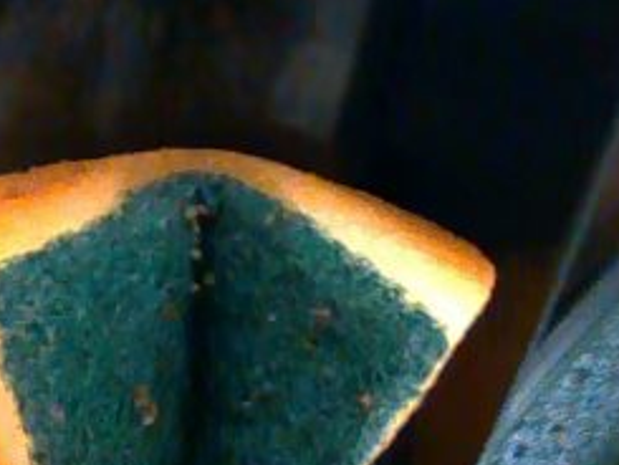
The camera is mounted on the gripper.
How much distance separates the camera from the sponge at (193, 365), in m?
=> Roughly 0.076 meters.
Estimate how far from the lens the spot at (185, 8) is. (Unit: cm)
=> Roughly 10.6 centimeters.
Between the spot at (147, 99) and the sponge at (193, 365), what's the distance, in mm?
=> About 45 millimeters apart.
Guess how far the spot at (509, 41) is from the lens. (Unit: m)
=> Looks like 0.109 meters.
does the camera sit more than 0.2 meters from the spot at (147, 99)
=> No.
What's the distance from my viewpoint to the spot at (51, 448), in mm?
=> Looks like 71 millimeters.
